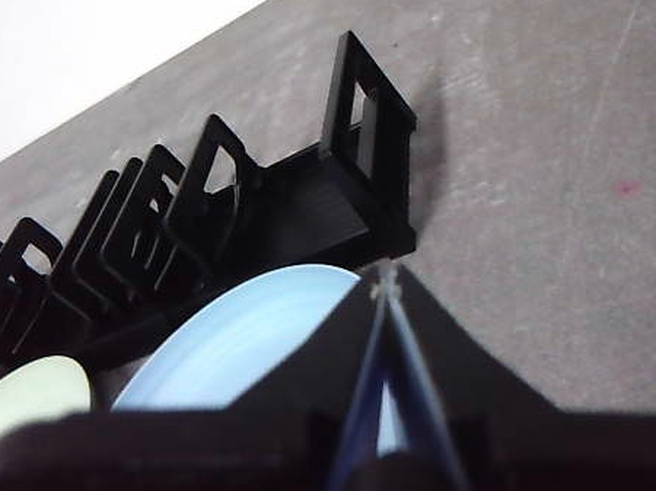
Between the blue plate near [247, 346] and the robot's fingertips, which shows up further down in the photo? the blue plate near [247, 346]
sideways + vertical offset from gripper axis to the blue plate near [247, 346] left by 74 millimetres; down by 148 millimetres
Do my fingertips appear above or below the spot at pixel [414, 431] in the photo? above
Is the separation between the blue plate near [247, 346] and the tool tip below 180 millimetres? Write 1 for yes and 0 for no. 0
